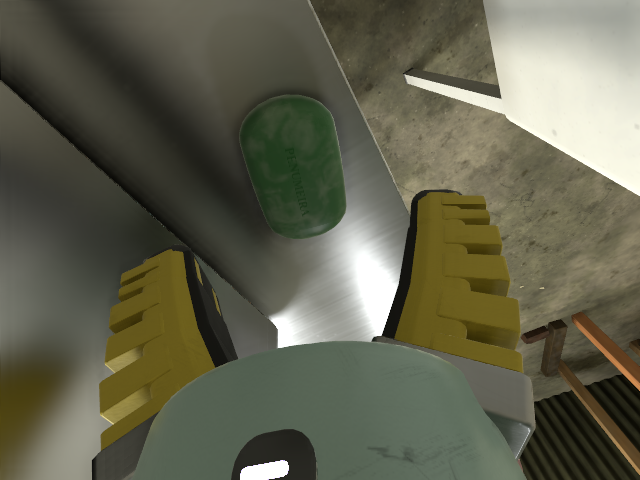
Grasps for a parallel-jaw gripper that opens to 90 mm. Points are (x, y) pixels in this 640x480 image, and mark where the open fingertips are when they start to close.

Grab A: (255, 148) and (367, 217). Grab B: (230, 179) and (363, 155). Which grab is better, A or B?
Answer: B

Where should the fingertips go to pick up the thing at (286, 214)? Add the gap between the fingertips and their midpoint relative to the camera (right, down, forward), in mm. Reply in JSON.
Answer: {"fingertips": [[238, 179], [356, 154]], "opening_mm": 77, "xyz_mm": [-15, -46, 187]}

